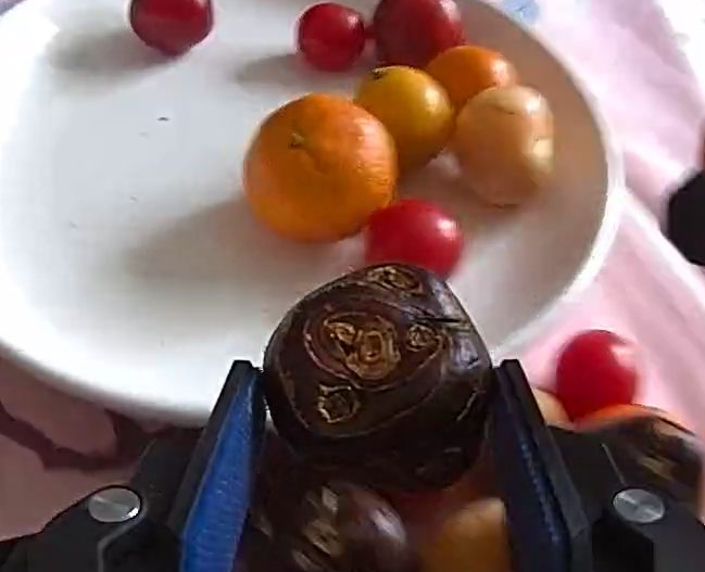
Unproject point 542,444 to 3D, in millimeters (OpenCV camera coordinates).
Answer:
(27, 24, 93)

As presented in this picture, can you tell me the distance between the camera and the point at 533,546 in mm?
83

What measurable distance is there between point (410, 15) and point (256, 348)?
15.8 cm

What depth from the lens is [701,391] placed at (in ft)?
0.670

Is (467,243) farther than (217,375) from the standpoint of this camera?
Yes

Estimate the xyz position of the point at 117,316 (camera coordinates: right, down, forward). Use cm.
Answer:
(-7.1, 1.0, 19.4)

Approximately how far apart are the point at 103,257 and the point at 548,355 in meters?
0.149

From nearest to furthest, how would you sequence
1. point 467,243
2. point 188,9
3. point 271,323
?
point 271,323, point 467,243, point 188,9

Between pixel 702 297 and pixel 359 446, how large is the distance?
0.177m

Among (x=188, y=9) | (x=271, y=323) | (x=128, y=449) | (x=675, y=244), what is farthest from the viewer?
(x=188, y=9)

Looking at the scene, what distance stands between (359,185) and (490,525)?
0.344 feet

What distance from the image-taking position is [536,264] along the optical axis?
0.208 m

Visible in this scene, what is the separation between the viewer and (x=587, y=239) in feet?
0.657

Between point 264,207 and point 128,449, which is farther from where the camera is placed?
point 264,207

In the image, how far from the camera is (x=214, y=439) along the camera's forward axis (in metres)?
0.096

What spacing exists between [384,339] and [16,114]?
201 mm

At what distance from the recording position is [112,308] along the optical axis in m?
0.196

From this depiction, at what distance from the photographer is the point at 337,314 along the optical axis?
12.0 cm

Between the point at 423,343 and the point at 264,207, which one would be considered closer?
the point at 423,343

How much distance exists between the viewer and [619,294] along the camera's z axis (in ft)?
0.752

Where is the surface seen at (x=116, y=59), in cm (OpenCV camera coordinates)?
(-10.7, -10.0, 27.5)

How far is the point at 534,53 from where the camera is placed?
0.270m

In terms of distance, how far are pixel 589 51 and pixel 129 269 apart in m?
0.260
